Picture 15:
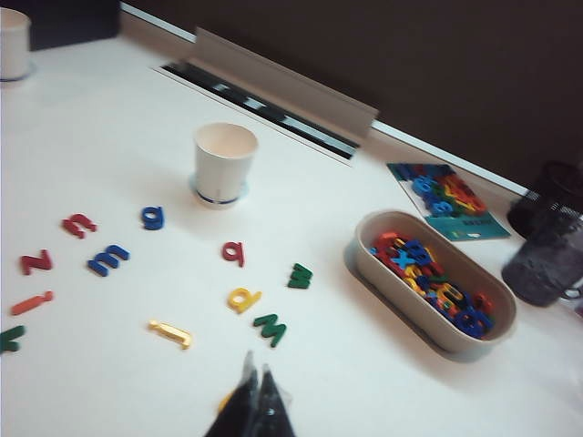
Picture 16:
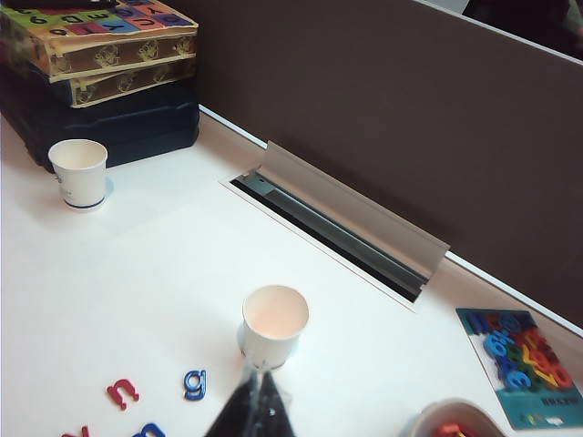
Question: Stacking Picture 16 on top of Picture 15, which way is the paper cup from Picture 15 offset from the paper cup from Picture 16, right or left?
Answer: right

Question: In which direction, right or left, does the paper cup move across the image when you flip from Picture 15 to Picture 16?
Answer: left

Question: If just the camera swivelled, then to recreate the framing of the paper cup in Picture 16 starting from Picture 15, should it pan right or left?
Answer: right

